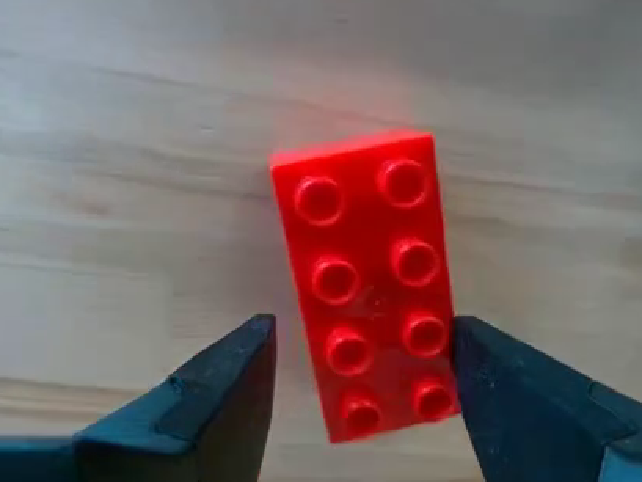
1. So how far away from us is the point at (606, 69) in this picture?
approximately 11.5 cm
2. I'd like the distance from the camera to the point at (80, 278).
approximately 12.1 cm
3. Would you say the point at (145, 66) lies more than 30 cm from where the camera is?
no
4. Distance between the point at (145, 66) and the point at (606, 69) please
approximately 10.3 cm
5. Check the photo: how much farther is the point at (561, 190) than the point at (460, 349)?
approximately 2.3 cm
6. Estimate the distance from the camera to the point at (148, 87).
approximately 11.0 cm
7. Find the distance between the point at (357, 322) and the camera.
approximately 10.5 cm
